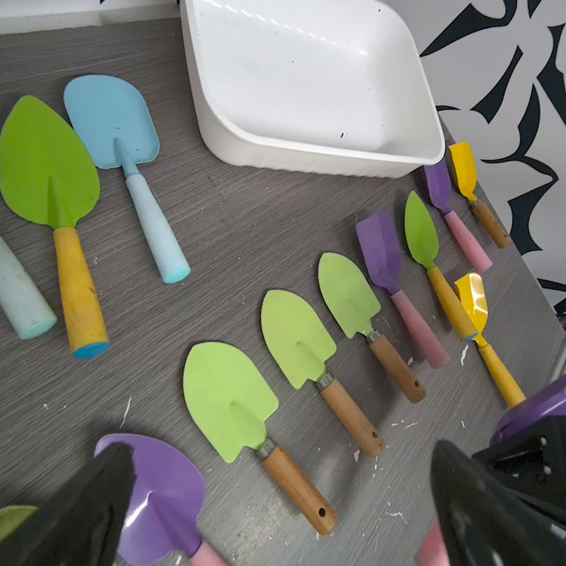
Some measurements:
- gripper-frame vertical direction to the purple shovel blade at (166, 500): down
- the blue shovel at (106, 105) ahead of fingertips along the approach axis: 28.1 cm
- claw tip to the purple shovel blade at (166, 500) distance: 21.4 cm
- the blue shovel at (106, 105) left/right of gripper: left
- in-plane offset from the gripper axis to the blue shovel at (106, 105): left: 16.0 cm / up: 8.7 cm
